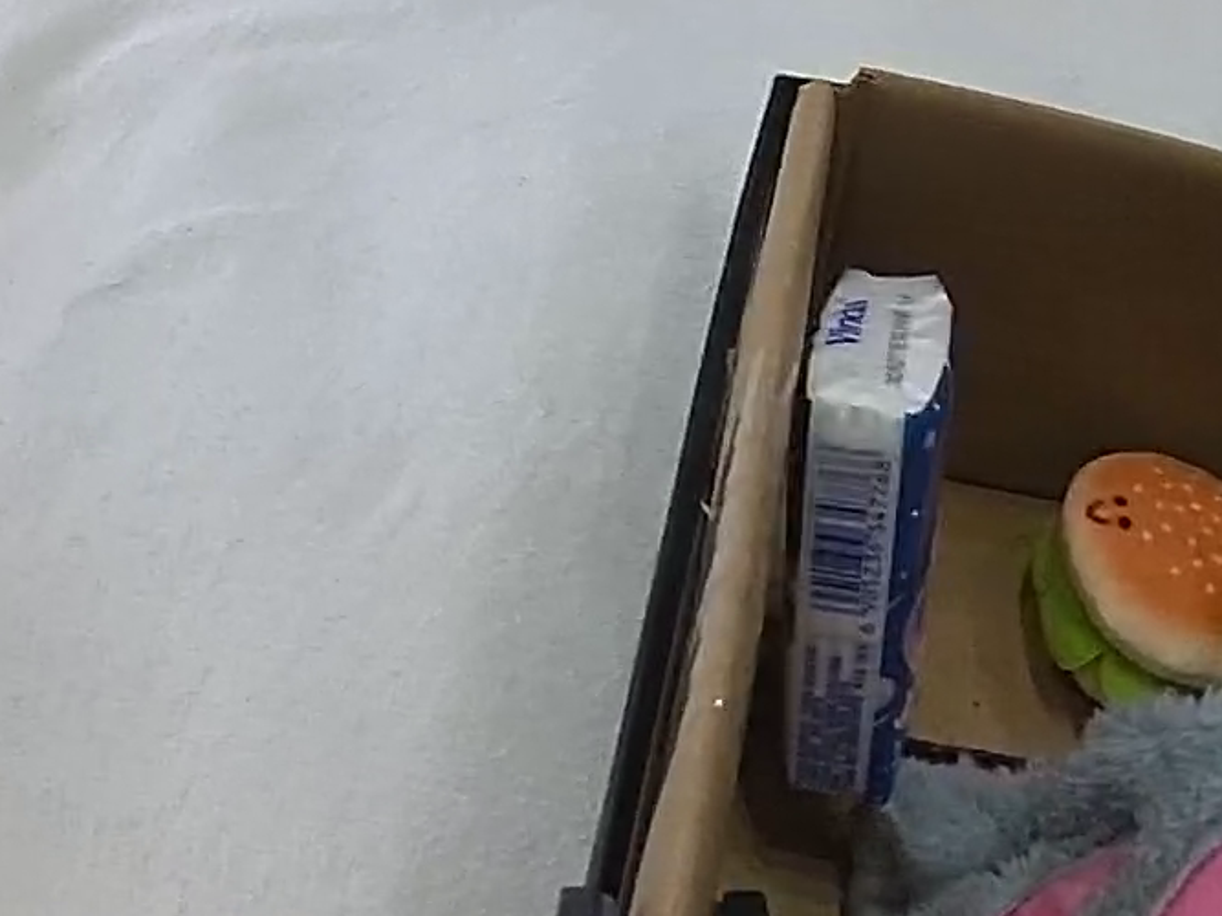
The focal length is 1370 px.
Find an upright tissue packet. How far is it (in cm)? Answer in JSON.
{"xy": [869, 534], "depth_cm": 19.7}
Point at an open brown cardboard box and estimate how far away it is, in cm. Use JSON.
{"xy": [1217, 259], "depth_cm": 24.0}
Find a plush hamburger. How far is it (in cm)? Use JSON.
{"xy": [1180, 570], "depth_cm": 24.3}
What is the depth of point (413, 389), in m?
0.32
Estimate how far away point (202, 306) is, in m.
0.33
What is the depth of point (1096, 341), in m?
0.26
